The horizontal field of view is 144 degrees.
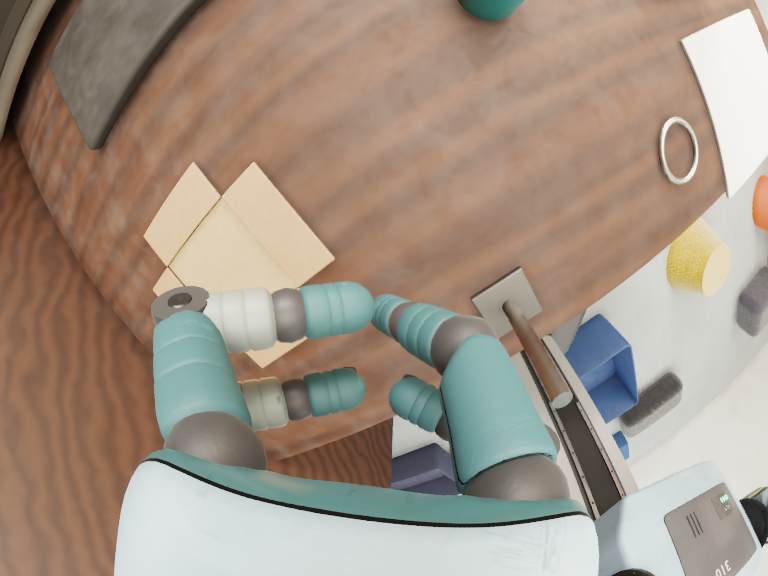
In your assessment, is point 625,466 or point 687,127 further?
point 625,466

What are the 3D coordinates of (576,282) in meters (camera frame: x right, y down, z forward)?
(0.207, -0.006, 0.283)

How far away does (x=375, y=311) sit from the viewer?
11.9 cm

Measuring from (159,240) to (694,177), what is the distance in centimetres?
63.8

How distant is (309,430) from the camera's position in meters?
0.403

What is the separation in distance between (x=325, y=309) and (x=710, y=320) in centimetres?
230.5

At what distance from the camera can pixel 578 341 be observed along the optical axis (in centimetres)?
109.6

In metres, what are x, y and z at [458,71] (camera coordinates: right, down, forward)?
(0.063, -0.182, 0.206)

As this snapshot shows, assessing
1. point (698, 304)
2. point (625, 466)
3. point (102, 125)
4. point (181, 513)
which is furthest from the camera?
point (698, 304)

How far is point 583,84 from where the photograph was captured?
0.642 ft

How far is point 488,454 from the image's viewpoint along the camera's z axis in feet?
0.142

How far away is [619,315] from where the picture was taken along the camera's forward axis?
112.1cm

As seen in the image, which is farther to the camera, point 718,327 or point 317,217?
point 718,327

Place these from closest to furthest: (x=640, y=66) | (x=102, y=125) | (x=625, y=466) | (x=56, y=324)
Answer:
(x=640, y=66), (x=102, y=125), (x=56, y=324), (x=625, y=466)

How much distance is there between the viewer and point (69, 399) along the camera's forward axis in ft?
0.699

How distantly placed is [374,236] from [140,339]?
1.280 ft

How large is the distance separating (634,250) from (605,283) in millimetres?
54

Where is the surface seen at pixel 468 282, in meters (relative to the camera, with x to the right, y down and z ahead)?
(0.082, -0.005, 0.290)

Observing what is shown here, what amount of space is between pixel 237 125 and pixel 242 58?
2.64 inches

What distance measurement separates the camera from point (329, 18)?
18.7 centimetres

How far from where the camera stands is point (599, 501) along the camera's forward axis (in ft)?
1.161

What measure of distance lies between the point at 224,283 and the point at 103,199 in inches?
8.65

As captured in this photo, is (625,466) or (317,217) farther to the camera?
(625,466)
